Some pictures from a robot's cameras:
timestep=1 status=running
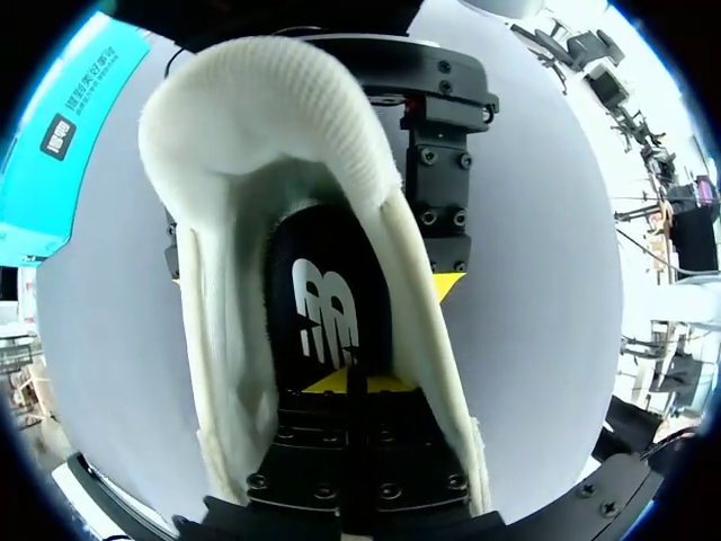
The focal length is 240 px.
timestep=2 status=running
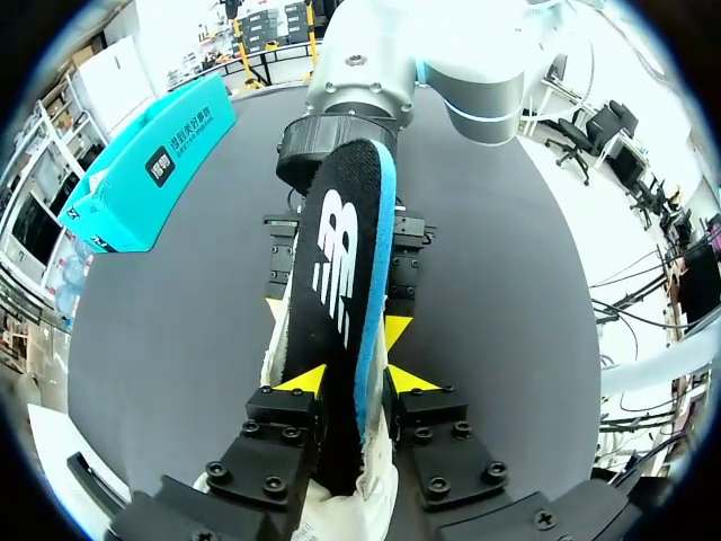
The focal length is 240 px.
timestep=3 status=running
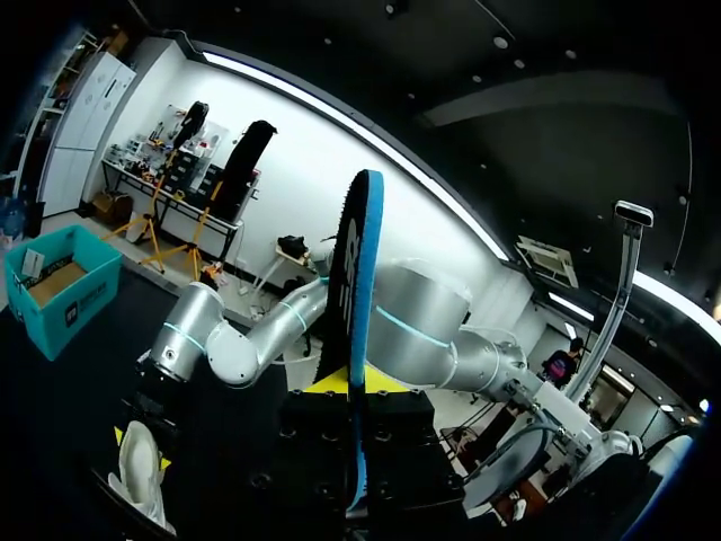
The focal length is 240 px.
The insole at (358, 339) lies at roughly 3.6 inches from the camera.
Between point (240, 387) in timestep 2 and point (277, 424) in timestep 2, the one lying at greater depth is point (240, 387) in timestep 2.
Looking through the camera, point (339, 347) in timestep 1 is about 4.0 inches away.
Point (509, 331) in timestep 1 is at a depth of 5.6 inches.
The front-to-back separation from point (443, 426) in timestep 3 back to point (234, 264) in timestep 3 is 26.0 inches.
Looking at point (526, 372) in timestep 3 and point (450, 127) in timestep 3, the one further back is point (450, 127) in timestep 3.
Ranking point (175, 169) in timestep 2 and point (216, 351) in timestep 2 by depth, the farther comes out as point (175, 169) in timestep 2.
